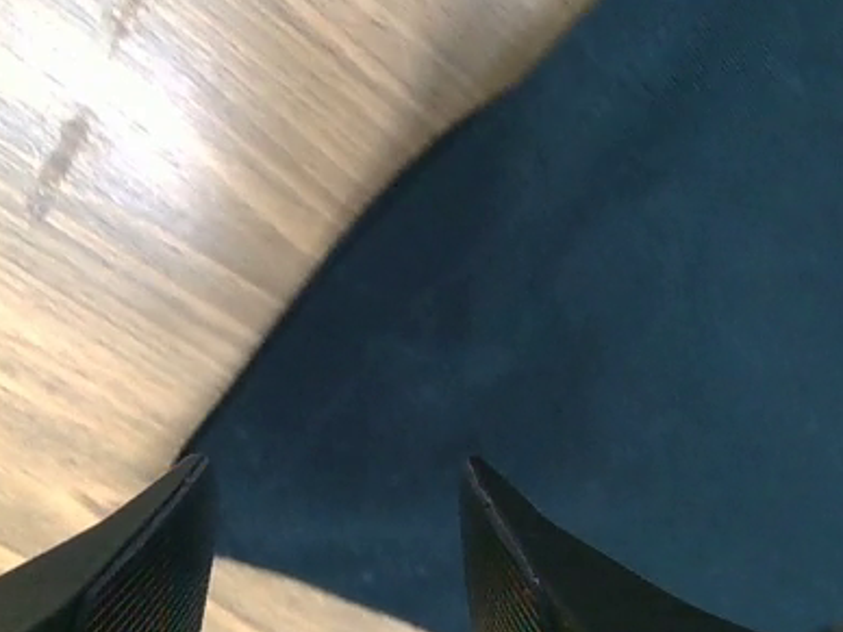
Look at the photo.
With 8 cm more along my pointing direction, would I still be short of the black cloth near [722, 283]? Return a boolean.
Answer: false
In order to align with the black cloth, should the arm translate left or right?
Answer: right
